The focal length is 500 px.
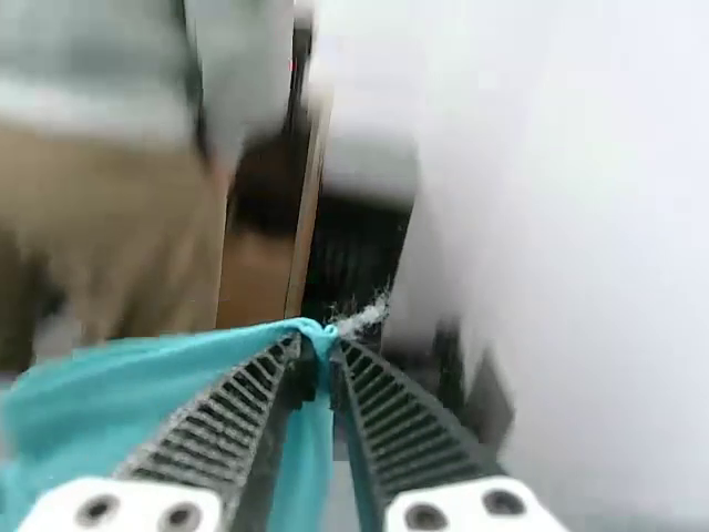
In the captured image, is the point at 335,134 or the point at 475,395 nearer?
the point at 475,395

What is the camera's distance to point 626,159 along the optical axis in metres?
0.760

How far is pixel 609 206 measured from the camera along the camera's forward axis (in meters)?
0.783

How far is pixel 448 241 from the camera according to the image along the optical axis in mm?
1362

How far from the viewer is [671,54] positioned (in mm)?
686

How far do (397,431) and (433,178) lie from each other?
4.753 feet

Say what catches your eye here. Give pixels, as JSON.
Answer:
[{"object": "teal shirt", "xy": [134, 405]}]

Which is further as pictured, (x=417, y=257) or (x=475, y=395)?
(x=417, y=257)

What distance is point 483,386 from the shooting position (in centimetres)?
111.1

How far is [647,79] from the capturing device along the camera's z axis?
73.1 cm

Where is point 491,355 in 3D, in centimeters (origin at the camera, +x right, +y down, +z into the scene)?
(31.1, 20.8, 109.1)

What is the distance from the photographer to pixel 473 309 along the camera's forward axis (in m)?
1.194

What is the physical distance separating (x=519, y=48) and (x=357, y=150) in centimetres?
54.9

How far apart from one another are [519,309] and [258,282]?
57.6cm

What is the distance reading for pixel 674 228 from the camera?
0.658 meters

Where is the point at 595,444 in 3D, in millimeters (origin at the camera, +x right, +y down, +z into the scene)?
(371, 278, 756)

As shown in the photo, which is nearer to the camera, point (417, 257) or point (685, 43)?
point (685, 43)

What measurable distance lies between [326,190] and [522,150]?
20.10 inches
